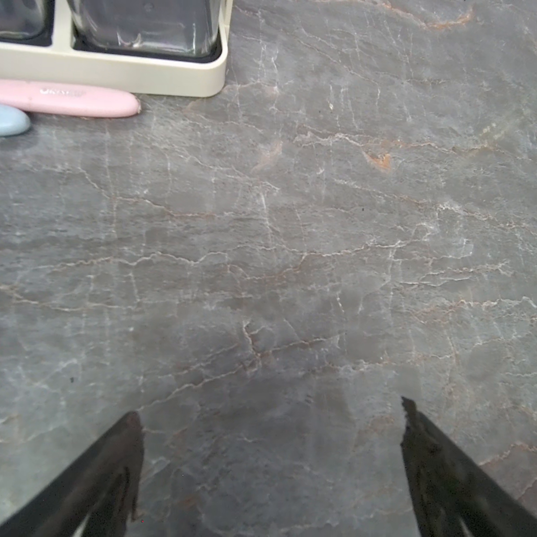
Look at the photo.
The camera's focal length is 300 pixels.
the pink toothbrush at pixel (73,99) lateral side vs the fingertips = left
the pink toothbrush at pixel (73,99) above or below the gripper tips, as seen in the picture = above
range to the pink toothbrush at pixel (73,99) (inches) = 6
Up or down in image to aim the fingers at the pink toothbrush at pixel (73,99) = up
